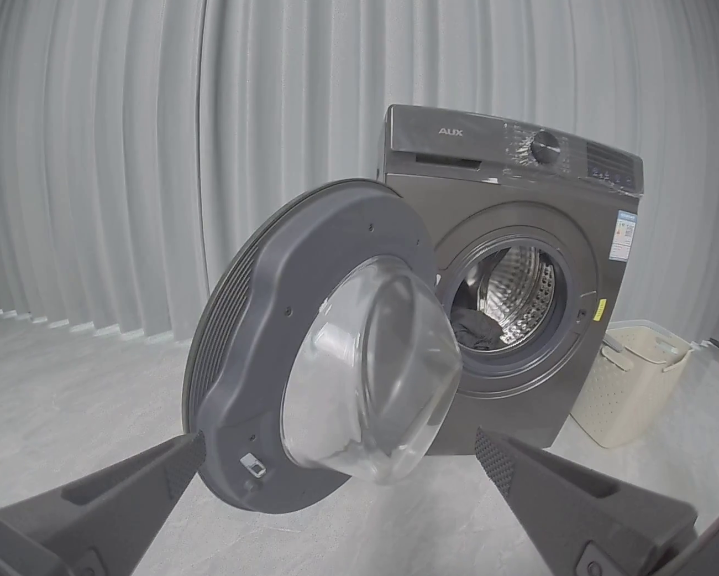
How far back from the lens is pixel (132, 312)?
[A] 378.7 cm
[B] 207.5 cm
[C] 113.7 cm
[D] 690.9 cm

[C]

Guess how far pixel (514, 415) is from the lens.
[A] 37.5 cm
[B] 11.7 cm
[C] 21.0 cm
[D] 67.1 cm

[D]

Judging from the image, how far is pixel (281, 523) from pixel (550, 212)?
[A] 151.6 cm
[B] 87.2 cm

[B]

